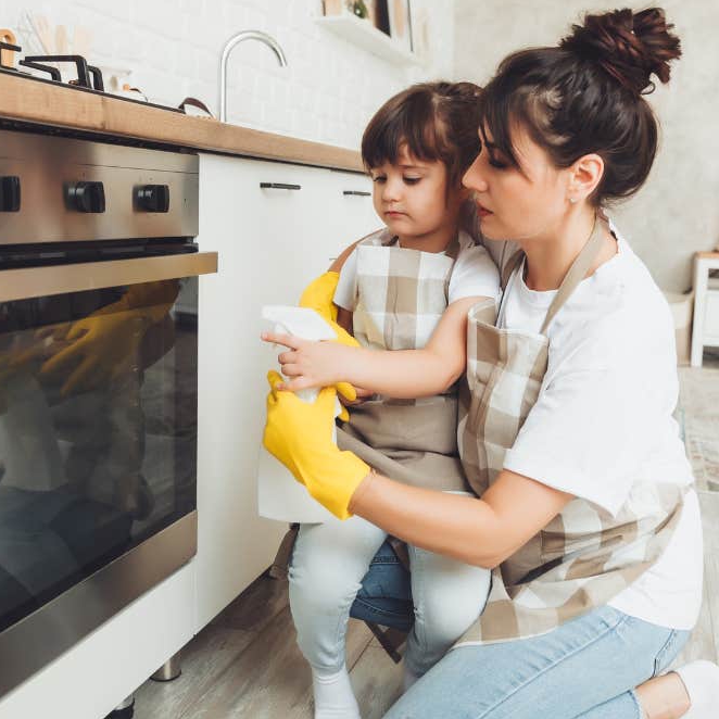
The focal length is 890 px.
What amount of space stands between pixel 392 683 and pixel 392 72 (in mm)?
2963

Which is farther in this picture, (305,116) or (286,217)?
(305,116)

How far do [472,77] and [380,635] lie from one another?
4.35m

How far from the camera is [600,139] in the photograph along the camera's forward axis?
41.7 inches

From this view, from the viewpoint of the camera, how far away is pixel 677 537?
4.02 ft

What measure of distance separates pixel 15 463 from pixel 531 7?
15.7 ft

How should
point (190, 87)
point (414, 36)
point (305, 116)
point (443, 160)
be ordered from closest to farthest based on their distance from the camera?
point (443, 160) < point (190, 87) < point (305, 116) < point (414, 36)

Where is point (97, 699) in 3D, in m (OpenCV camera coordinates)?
(-0.36, 0.46, 1.23)

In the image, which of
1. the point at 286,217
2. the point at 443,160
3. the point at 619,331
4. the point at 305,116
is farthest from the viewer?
the point at 305,116

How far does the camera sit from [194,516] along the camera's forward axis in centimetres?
142

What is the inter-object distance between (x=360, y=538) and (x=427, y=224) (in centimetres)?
48

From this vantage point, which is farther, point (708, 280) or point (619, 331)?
point (708, 280)

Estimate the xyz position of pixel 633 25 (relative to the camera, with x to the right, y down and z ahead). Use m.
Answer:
(0.32, -0.39, 1.03)

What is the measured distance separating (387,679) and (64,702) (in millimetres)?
601

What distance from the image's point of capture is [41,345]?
103 centimetres

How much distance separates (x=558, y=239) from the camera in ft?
3.76

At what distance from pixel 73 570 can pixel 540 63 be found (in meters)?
0.86

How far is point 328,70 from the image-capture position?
3.21 meters

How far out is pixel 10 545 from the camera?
103cm

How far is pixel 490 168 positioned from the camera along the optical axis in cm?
111

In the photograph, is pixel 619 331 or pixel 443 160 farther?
pixel 443 160

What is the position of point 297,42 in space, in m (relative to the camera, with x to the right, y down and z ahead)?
(-0.21, -1.05, 2.93)

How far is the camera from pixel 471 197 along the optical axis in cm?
135
